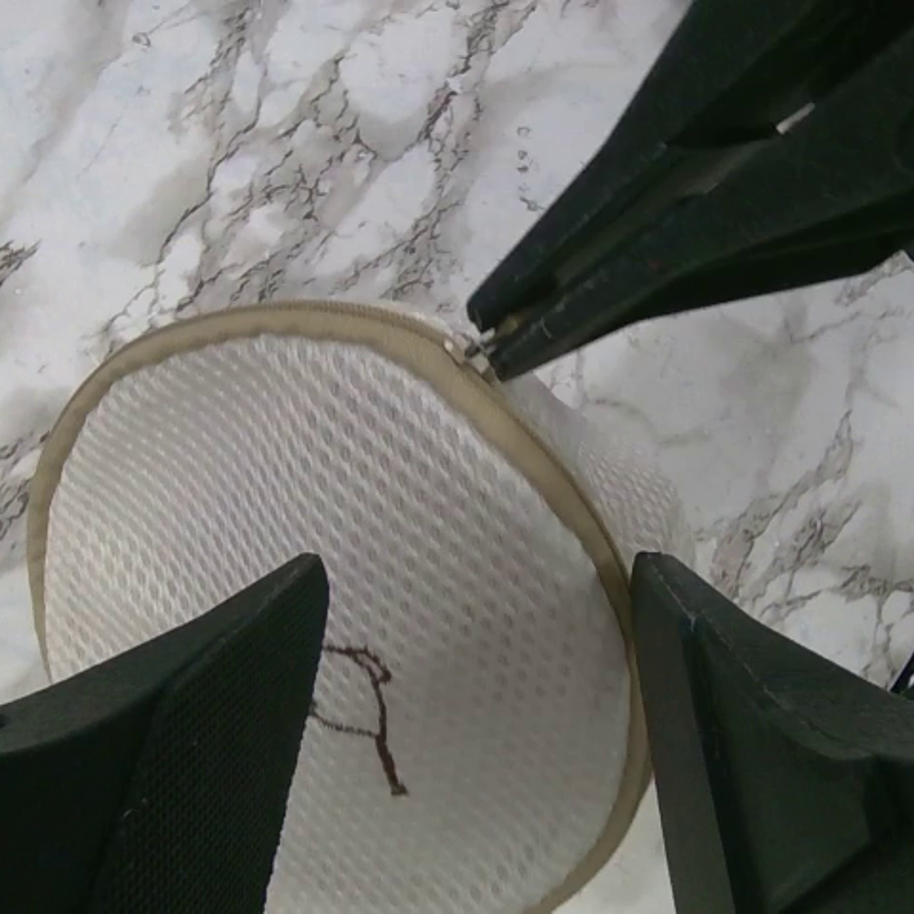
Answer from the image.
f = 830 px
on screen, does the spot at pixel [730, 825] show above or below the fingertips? below
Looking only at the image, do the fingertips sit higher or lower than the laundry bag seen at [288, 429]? lower
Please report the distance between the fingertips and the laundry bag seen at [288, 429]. approximately 47 mm
